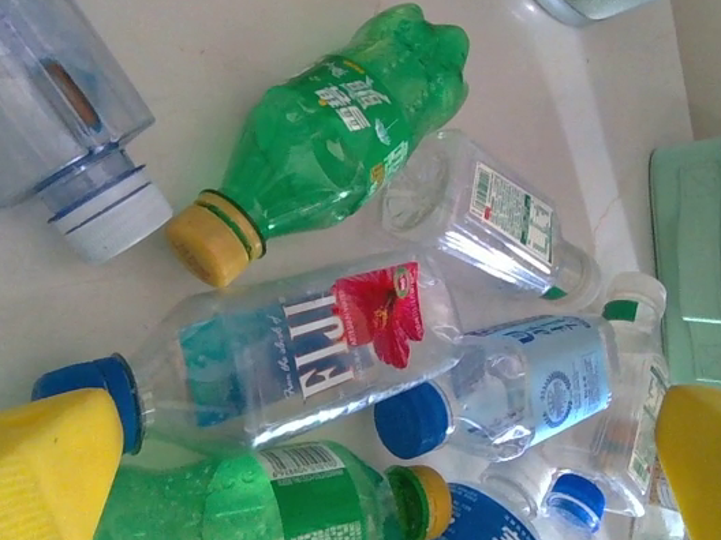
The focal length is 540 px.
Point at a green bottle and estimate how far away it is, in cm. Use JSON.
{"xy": [350, 135], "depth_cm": 20.2}
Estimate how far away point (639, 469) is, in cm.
31.2
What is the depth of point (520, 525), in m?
0.237
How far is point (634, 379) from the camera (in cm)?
33.7
